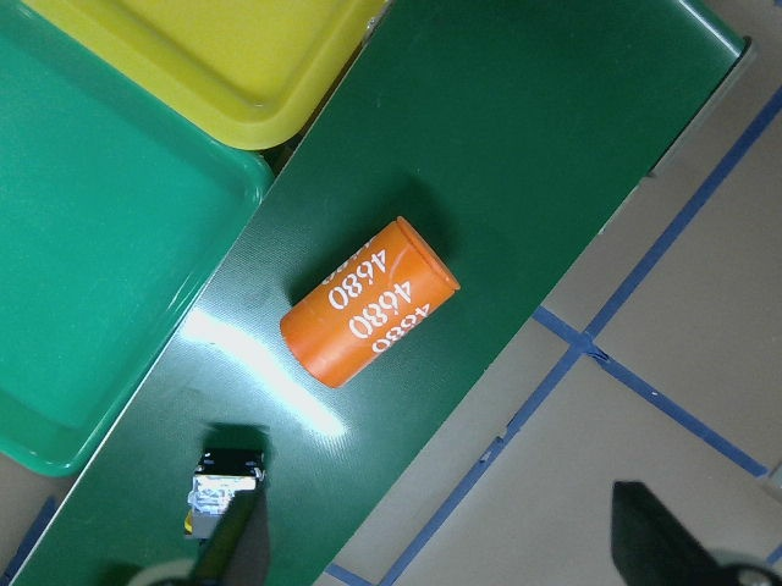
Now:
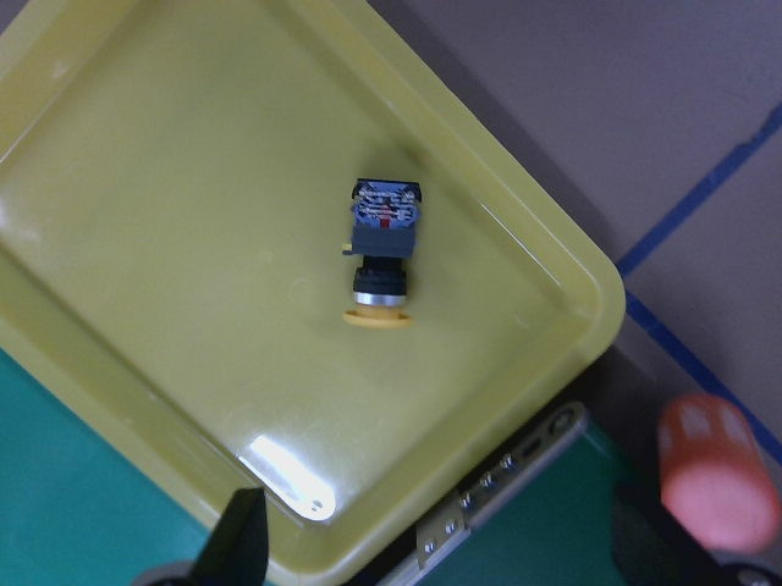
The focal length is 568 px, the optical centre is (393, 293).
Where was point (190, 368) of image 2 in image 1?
out of view
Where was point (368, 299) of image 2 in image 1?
out of view
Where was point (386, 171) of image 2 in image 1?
out of view
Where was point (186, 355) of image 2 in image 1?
out of view
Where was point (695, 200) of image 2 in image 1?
out of view
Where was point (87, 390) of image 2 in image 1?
out of view
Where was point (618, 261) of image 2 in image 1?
out of view
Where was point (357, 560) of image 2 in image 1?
[302, 96]
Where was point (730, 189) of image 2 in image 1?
out of view
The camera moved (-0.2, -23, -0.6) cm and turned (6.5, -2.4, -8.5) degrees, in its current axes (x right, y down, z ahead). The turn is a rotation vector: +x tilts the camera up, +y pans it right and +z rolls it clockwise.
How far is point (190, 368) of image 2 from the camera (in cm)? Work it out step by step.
In image 1: out of view, so can't triangulate
Estimated depth ≈ 33.7 cm
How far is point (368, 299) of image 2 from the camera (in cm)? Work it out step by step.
In image 1: out of view, so can't triangulate
Estimated depth ≈ 29.7 cm
